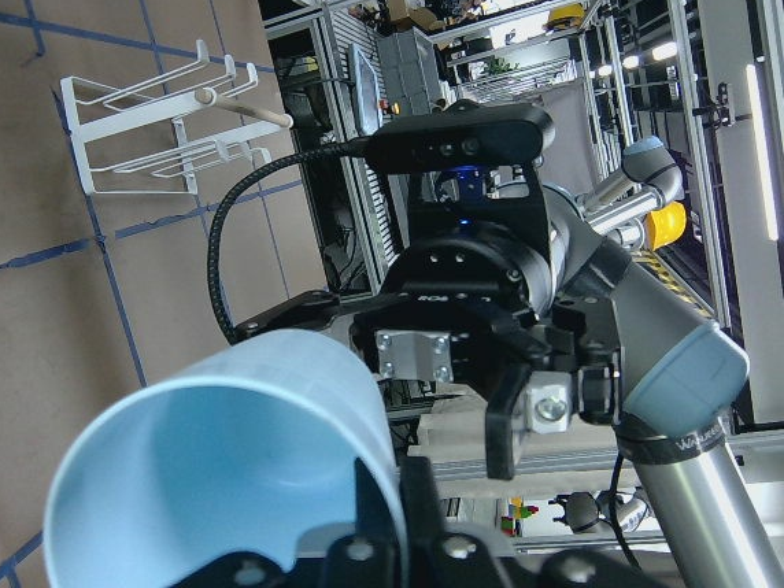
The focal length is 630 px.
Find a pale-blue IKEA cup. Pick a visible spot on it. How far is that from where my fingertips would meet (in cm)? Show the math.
Where the fingertips would meet: at (397, 489), depth ≈ 16.0 cm
Pale-blue IKEA cup: at (225, 458), depth ≈ 19.6 cm
Ahead = object depth - fingertip depth = 19.6 - 16.0 = 3.6 cm
Right of the fingertips ≈ -5.1 cm
Down from the fingertips ≈ 0.4 cm
Distance = sqrt(ahead^2 + right^2 + down^2) = sqrt(3.6^2 + (-5.1)^2 + 0.4^2) = 6.3 cm
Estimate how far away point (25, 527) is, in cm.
55.1
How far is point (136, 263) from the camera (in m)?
0.769
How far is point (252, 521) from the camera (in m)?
0.192
